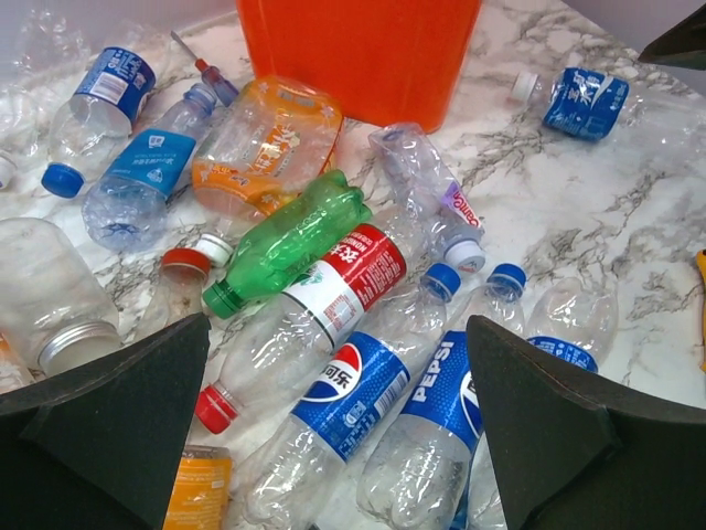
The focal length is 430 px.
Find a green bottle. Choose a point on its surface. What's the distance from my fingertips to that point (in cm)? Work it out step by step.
Where the fingertips would meet: at (337, 325), depth ~ 14.9 cm
Green bottle: at (278, 248), depth ~ 35.6 cm
Ahead = object depth - fingertip depth = 35.6 - 14.9 = 20.7 cm
Right of the fingertips ~ -5.7 cm
Down from the fingertips ~ -3.6 cm
Total distance = sqrt(ahead**2 + right**2 + down**2) = sqrt(20.7**2 + (-5.7)**2 + (-3.6)**2) = 21.8 cm
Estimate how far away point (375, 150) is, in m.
0.460
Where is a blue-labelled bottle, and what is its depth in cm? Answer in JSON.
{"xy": [124, 212], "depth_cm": 38.0}
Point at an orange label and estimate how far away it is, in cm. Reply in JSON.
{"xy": [200, 494], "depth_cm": 26.6}
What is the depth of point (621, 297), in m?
0.403
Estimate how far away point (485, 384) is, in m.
0.128
